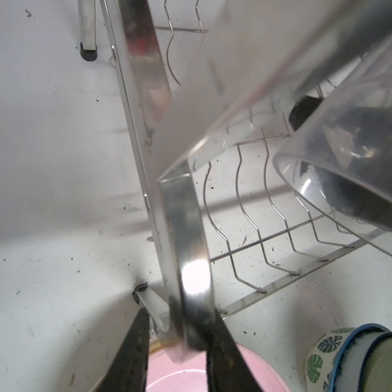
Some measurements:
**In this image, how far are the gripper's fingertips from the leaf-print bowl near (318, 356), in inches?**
8.4

